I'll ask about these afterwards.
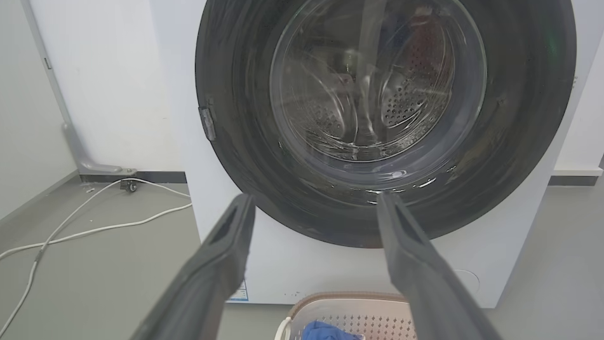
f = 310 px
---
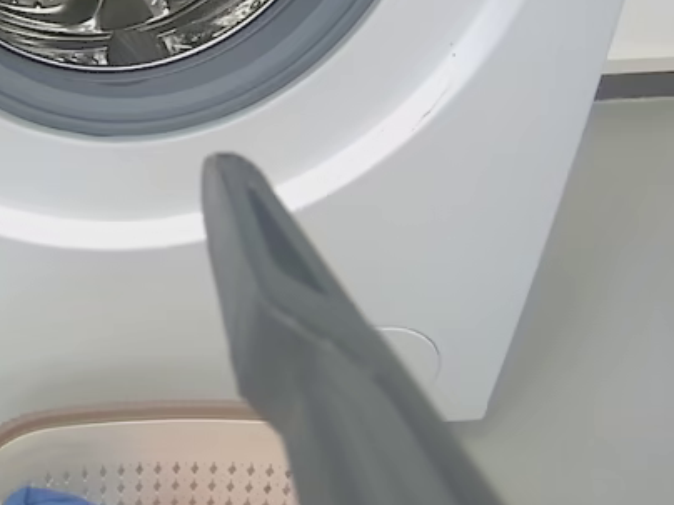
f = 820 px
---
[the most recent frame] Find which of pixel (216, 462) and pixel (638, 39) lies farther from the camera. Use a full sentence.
Between pixel (638, 39) and pixel (216, 462), the one that lies farther from the camera is pixel (638, 39).
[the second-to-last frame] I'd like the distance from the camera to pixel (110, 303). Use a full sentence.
The image puts pixel (110, 303) at a depth of 74.6 cm.
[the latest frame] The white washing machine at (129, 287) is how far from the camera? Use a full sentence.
From the lens, the white washing machine at (129, 287) is about 58.9 cm away.
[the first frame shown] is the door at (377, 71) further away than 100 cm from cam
no
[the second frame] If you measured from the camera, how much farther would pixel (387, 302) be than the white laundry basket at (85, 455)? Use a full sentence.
Subtracting the depth of the white laundry basket at (85, 455) from that of pixel (387, 302) gives 10.5 cm.
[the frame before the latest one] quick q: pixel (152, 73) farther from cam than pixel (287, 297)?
yes
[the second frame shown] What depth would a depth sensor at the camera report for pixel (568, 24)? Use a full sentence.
Measured from the camera, pixel (568, 24) is 56.5 cm away.
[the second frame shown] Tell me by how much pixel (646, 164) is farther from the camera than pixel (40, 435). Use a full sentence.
The difference in camera distance, pixel (646, 164) minus pixel (40, 435), is 72.1 cm.
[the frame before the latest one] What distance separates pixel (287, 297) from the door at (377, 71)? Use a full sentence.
The vector from pixel (287, 297) to the door at (377, 71) has a length of 48.5 cm.
